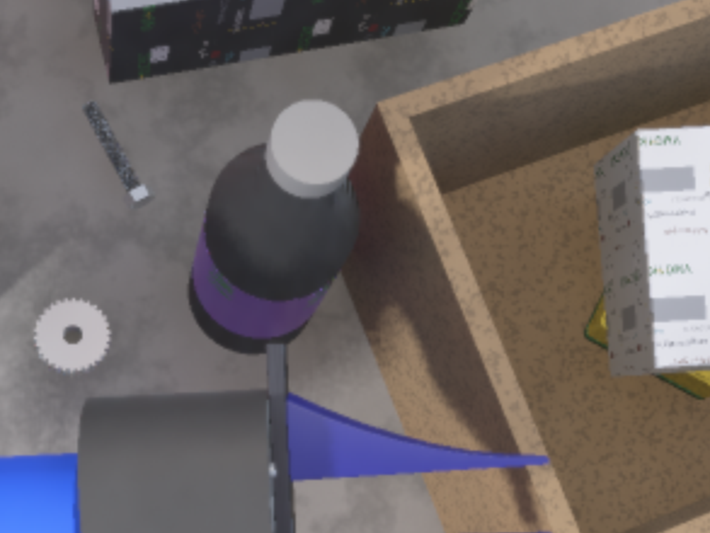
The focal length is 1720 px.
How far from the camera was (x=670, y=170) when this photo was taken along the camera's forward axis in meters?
0.71

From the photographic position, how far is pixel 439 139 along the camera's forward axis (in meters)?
0.71

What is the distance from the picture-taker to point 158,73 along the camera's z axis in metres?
0.82

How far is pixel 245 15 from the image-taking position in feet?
2.54

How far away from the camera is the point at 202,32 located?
0.78m

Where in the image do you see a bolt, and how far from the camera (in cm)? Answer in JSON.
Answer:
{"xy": [117, 158], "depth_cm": 80.3}

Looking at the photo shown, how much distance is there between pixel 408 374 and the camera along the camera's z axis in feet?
2.49

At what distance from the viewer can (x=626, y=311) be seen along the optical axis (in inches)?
29.54
